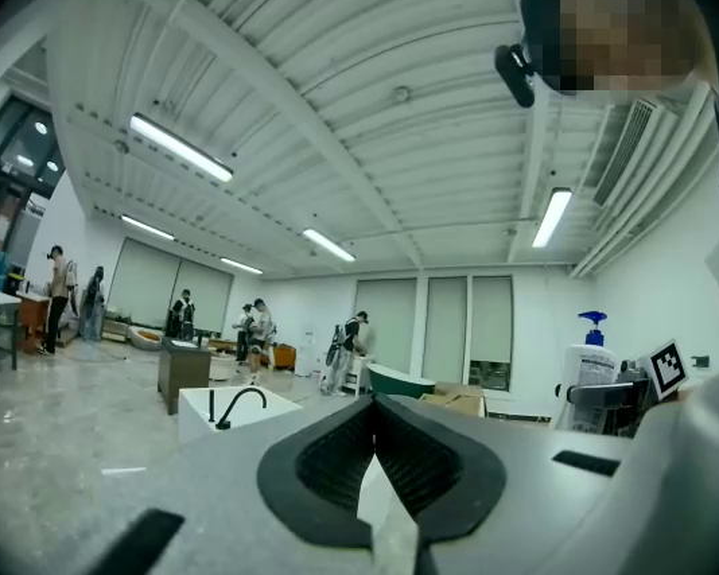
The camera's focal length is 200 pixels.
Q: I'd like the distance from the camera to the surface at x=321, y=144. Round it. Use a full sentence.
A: The camera is separated from the surface at x=321, y=144 by 1.5 metres.
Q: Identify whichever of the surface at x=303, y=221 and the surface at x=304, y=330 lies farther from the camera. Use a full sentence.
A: Ranking the surface at x=303, y=221 and the surface at x=304, y=330 by depth, the farther comes out as the surface at x=304, y=330.
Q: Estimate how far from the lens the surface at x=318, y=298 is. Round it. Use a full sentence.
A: The range from the camera to the surface at x=318, y=298 is 5.3 metres.
